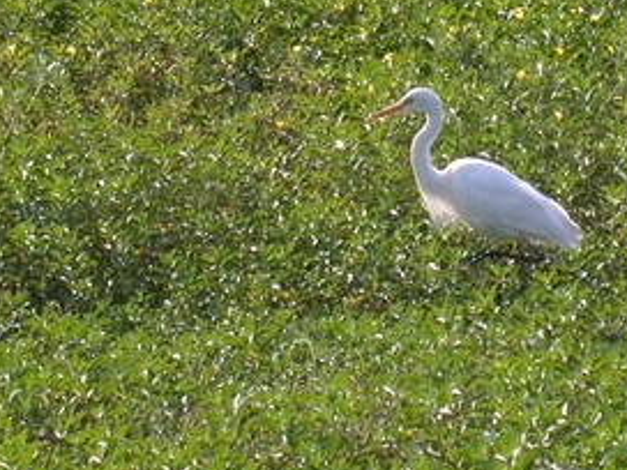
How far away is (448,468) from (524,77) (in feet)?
22.5

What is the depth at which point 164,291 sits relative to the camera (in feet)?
42.4

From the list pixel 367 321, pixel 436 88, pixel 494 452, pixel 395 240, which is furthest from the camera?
pixel 436 88

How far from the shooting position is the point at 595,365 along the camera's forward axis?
10.5m

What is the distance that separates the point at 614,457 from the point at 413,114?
6488mm

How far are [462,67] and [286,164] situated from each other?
7.20 feet

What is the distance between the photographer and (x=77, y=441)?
9.62 metres

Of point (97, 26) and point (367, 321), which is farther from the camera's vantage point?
point (97, 26)

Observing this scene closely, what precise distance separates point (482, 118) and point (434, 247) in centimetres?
220

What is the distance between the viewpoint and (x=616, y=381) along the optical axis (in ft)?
33.2

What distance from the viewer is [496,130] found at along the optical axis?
1539 centimetres

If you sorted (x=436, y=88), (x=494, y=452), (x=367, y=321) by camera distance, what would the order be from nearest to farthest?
(x=494, y=452) → (x=367, y=321) → (x=436, y=88)

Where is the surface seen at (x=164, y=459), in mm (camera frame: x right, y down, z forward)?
(-356, 539, 9280)

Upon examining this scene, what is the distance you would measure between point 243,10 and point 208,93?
1.73 m

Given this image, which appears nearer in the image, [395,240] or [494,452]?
[494,452]

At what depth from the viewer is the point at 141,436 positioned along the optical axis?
390 inches

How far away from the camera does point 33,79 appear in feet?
52.6

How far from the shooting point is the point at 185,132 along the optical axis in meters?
15.2

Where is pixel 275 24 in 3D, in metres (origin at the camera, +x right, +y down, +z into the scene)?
(-0.18, -0.99, 18.04)

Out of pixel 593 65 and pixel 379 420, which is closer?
pixel 379 420

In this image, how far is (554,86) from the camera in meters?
15.8

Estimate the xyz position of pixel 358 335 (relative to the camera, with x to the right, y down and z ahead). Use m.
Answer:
(0.13, 0.29, 11.17)

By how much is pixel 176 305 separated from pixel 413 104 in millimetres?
2895
